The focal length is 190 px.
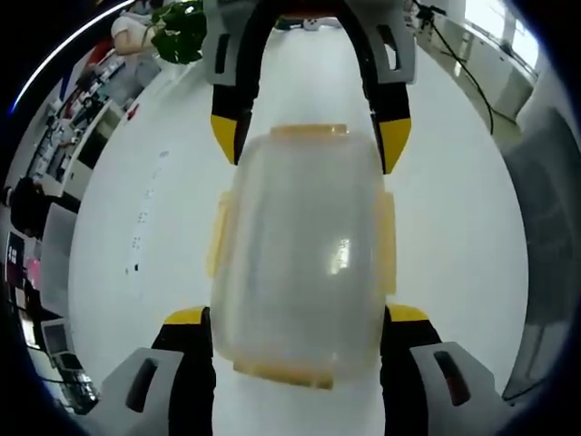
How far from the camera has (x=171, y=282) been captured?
196 mm

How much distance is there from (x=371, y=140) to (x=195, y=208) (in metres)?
0.24

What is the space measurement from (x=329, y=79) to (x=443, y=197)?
10.37 inches

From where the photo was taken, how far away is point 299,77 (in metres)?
0.28

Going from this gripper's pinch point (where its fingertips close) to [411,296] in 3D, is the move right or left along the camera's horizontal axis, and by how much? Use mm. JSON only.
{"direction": "right", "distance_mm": 113}

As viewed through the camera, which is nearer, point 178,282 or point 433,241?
point 433,241

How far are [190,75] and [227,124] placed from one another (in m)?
0.59

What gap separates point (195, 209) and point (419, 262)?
26.4 centimetres

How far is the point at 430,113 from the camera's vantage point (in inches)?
8.29

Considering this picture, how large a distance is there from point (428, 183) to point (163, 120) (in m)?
0.54

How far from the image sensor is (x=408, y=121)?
0.09 meters

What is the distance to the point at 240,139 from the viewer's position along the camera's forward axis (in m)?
0.13

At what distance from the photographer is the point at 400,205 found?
178 mm

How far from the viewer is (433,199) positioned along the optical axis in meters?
0.17

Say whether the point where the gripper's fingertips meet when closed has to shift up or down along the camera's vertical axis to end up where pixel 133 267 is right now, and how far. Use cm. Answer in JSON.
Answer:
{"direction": "down", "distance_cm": 2.6}

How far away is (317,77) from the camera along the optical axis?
0.28 meters

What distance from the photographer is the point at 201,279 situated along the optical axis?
191 millimetres

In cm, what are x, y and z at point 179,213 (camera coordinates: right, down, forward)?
(-15.7, -0.8, 22.8)

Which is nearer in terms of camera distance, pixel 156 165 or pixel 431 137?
pixel 431 137

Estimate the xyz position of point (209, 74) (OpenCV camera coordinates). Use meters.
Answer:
(-0.054, -0.092, 0.087)

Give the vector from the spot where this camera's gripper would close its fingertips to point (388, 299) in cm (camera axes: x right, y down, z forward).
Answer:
(8.7, 2.2, 2.5)

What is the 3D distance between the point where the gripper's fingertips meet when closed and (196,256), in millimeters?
136

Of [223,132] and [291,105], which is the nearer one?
[223,132]

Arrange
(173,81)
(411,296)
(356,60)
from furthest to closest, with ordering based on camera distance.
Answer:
(173,81) → (356,60) → (411,296)

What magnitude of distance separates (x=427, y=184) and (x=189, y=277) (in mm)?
294

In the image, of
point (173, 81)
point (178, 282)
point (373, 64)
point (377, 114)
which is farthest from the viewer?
point (173, 81)

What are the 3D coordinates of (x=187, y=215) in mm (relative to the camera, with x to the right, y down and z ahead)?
(-140, -4, 223)
